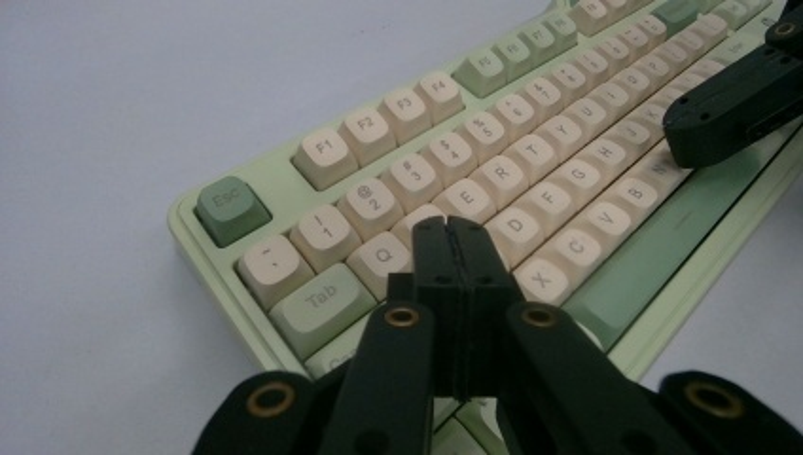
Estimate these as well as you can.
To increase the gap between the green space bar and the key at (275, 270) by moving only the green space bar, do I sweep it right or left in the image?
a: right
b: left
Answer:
a
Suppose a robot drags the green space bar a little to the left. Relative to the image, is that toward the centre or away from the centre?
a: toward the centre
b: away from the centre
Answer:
a
